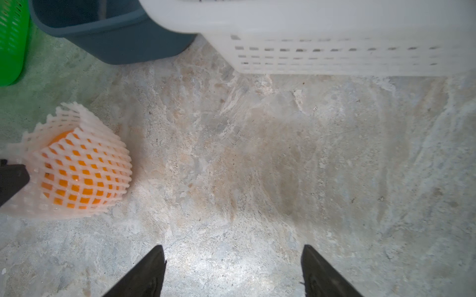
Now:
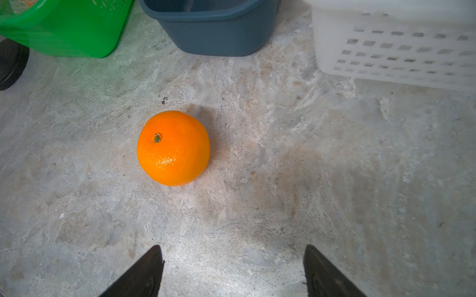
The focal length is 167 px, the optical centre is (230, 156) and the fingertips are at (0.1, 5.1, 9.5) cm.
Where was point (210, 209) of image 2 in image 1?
[156, 230]
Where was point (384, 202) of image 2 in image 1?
[307, 190]
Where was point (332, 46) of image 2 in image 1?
[227, 52]
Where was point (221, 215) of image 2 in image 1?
[167, 234]
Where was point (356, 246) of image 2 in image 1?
[289, 235]
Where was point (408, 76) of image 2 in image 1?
[308, 68]
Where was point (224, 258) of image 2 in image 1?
[177, 275]
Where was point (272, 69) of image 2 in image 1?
[193, 74]
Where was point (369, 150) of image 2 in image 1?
[289, 143]
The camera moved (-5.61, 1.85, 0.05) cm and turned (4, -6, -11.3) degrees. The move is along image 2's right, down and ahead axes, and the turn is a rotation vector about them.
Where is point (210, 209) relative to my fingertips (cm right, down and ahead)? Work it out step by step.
In image 1: (156, 230)
Lens distortion: small
With the camera's turn undone = (156, 230) rotated by (-4, 6, 11.3) degrees = (160, 226)
Disparity in x = 160 - 210 = -50 px
Pixels from centre = 160 - 230 = -70 px
Depth = (focal length · move right - pixels from centre · move ahead) / disparity = (167 · (-5.61) - (-70) · 0.05) / (-50) = (-936.87 - (-3.5)) / (-50) = -933.37 / (-50) = 18.7 cm
Right of the camera ≈ -2.2 cm
Down from the camera ≈ 5.5 cm
Offset = (right, down, depth) - fingertips = (-2.2, 5.5, 18.7) - (0.1, 5.1, 9.5) = (-2.3, 0.4, 9.2) cm
Between the fingers? no
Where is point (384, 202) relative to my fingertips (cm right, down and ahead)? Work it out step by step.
In image 1: (307, 190)
Lens distortion: small
With the camera's turn undone = (307, 190) rotated by (-4, 6, 11.3) degrees = (321, 222)
Disparity in x = 321 - 384 = -63 px
Pixels from centre = 321 - 230 = 91 px
Depth = (focal length · move right - pixels from centre · move ahead) / disparity = (167 · (-5.61) - 91 · 0.05) / (-63) = (-936.87 - 4.55) / (-63) = -941.42 / (-63) = 14.9 cm
Right of the camera ≈ 13.7 cm
Down from the camera ≈ 3.9 cm
Offset = (right, down, depth) - fingertips = (13.7, 3.9, 14.9) - (0.1, 5.1, 9.5) = (13.6, -1.2, 5.4) cm
Between the fingers? no
